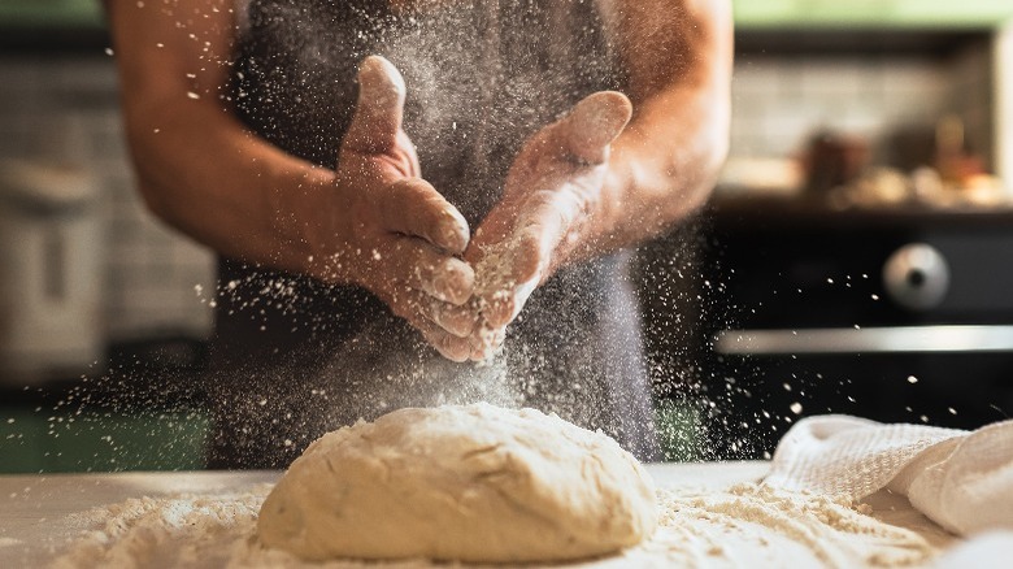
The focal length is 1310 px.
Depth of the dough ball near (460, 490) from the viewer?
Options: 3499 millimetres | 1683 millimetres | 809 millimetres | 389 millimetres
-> 809 millimetres
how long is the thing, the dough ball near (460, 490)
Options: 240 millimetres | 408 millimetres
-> 240 millimetres
